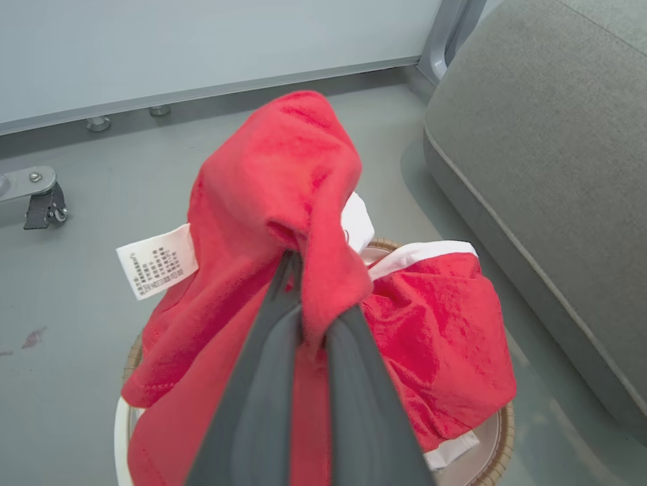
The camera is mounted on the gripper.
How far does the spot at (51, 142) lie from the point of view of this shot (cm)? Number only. 52.2
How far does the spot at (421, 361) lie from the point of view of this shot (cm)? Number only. 27.6
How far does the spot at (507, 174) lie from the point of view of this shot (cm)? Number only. 40.8
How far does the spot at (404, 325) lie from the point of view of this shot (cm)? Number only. 29.0
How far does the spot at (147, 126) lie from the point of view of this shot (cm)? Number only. 57.5
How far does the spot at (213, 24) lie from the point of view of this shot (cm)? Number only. 46.4
